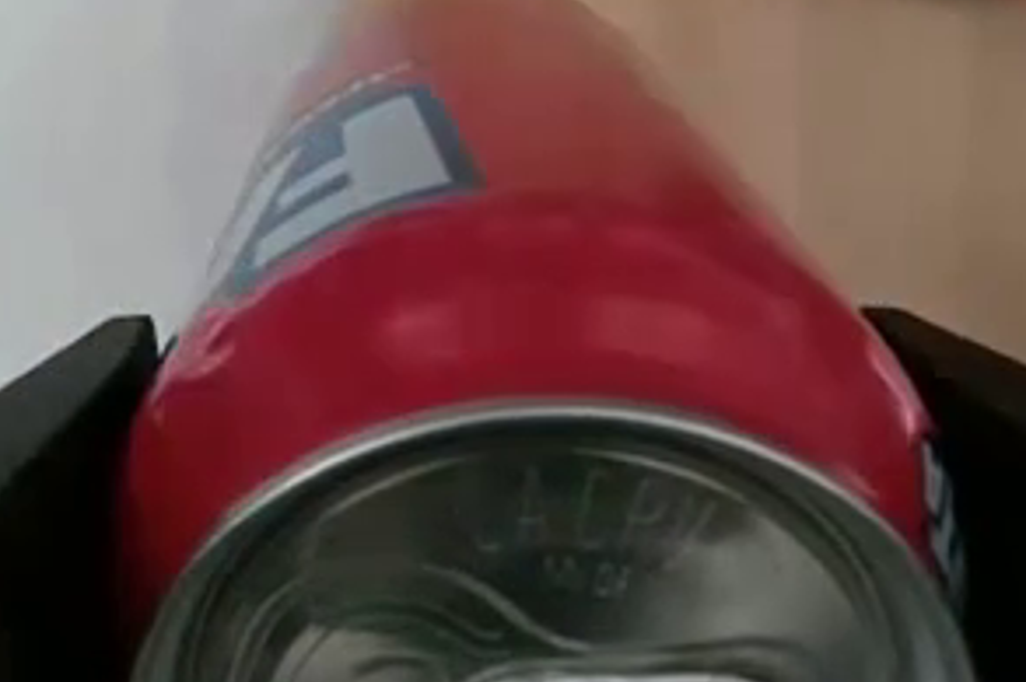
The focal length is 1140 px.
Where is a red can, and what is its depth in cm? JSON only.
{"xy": [544, 445], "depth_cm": 7.1}
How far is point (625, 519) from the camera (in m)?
0.072
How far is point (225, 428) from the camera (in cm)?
7.6
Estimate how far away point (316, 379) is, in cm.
7.4
